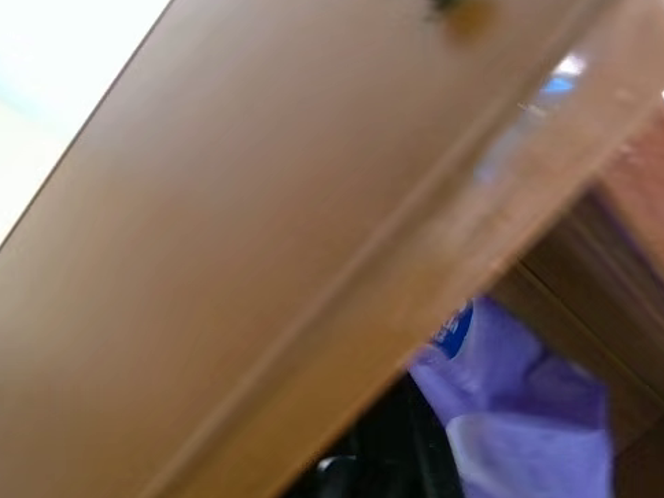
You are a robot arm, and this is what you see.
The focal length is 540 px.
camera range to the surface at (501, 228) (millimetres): 60
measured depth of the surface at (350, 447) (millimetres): 78
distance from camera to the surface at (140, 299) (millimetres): 104
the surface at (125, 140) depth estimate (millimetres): 159
